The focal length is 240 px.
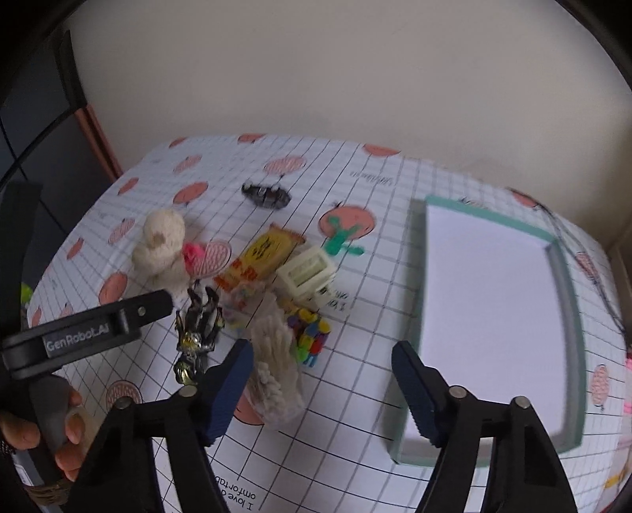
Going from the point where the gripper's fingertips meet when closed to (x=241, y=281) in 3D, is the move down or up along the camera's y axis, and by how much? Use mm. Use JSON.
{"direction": "up", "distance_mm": 34}

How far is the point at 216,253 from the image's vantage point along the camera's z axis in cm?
28.7

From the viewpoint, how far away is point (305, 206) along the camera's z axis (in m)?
0.32

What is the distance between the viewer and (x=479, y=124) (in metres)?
0.30

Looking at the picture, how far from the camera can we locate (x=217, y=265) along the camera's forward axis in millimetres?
277

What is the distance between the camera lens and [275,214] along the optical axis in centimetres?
31.6

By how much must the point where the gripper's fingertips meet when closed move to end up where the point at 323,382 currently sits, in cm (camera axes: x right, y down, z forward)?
(0.2, 5.4, 6.8)

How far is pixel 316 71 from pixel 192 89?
39.7 cm

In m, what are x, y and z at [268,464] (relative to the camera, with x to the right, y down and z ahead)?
(-0.044, 0.158, 0.158)

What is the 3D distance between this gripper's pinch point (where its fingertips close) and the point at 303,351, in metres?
0.07

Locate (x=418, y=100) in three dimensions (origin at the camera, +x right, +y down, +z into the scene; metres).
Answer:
(0.178, -0.326, 0.329)

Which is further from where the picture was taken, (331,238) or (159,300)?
(331,238)

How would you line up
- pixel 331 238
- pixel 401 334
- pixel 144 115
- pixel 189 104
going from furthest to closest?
1. pixel 144 115
2. pixel 189 104
3. pixel 331 238
4. pixel 401 334

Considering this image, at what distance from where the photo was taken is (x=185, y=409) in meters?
0.06

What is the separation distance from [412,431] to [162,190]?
565 millimetres

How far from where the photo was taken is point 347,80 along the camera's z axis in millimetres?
351

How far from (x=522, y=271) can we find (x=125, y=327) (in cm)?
38.6

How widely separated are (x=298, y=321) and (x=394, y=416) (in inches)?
4.62

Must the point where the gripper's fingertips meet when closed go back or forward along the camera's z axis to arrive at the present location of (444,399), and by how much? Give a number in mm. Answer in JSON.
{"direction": "back", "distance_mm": 62}

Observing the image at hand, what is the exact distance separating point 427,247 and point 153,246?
294 millimetres

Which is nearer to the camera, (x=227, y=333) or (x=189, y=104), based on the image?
(x=227, y=333)

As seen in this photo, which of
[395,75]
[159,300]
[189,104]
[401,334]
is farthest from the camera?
[189,104]

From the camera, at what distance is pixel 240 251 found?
28.5cm

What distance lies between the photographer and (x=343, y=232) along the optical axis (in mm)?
282

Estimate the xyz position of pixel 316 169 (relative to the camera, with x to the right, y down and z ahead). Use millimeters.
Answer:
(-6, -177, 367)

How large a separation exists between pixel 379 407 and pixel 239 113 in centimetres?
65.9

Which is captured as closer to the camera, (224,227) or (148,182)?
(224,227)
